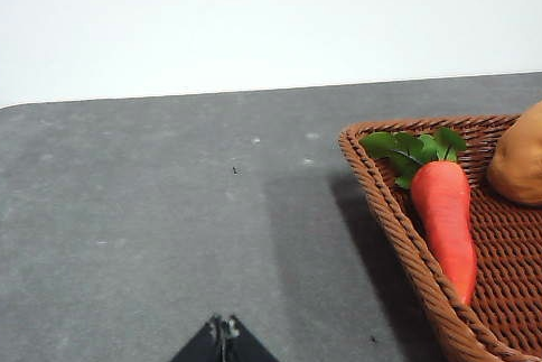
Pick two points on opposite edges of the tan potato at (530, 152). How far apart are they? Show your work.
Actual size ≈ 7.2 cm
Opposite edges: (530, 108), (530, 205)
Size in pixels = 205 - 108 = 97 px
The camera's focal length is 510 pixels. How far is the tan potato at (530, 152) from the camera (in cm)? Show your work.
Distance = focal length × actual size / size in pixels = 510 × 7.2 / 97 = 37.9 cm
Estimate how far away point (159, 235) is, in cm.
40.6
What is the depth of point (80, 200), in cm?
46.6
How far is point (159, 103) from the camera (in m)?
0.71
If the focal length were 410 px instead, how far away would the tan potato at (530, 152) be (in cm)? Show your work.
Distance = focal length × actual size / size in pixels = 410 × 7.2 / 97 = 30.4 cm
